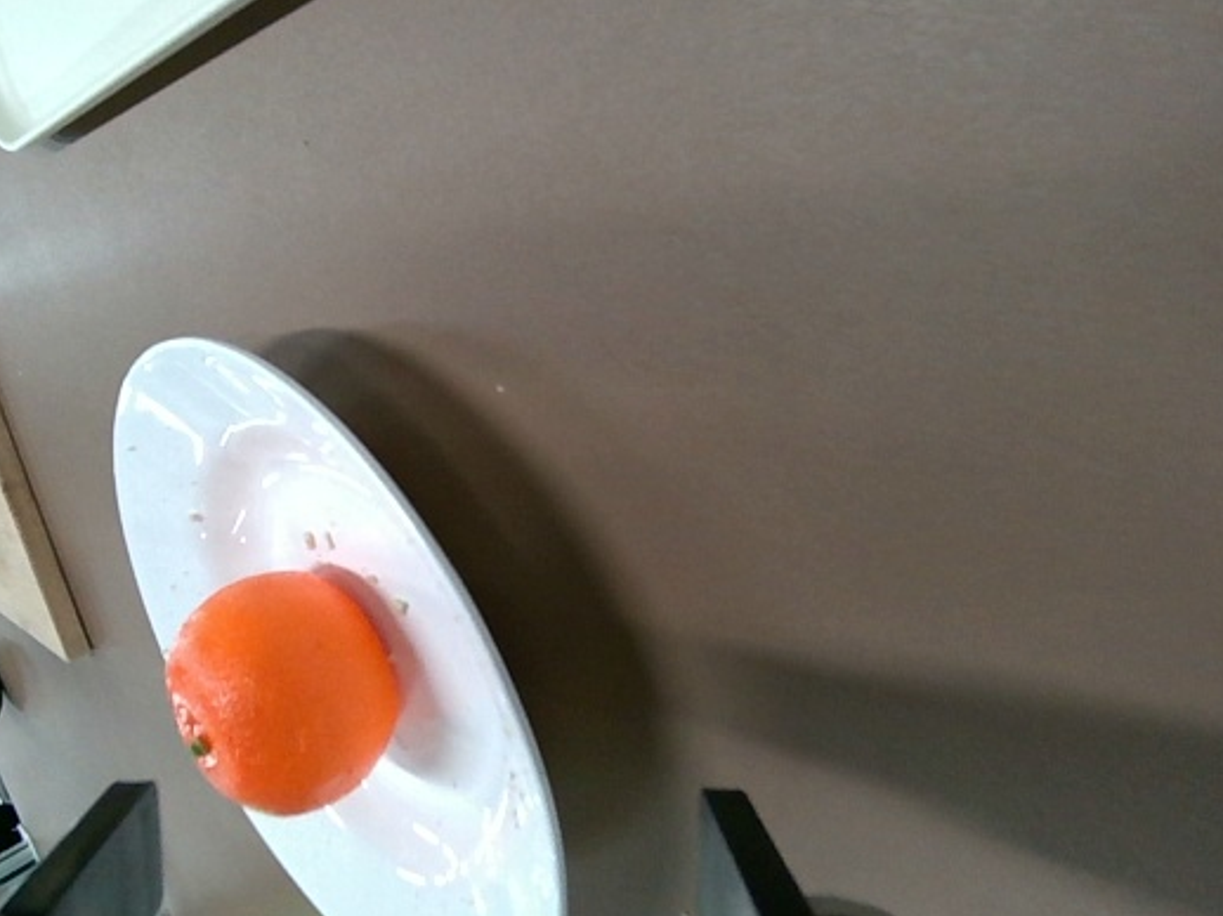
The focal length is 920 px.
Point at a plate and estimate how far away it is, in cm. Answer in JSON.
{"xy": [435, 862], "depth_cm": 30.2}
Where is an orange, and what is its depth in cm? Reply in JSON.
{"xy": [284, 690], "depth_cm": 25.4}
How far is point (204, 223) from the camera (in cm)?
28.5
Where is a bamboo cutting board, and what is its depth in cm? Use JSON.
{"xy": [1, 555], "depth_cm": 62.2}
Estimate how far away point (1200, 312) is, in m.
0.112
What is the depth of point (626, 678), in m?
0.215
